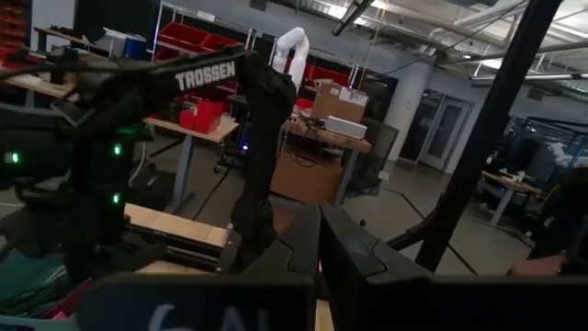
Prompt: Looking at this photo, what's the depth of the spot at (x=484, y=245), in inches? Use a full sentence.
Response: From the lens, the spot at (x=484, y=245) is about 153.1 in away.

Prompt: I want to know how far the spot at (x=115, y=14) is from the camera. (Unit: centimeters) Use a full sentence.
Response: In camera coordinates, the spot at (x=115, y=14) has a depth of 399.9 cm.

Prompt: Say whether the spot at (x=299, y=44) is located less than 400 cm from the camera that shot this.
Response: Yes

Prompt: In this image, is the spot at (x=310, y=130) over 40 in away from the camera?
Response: Yes

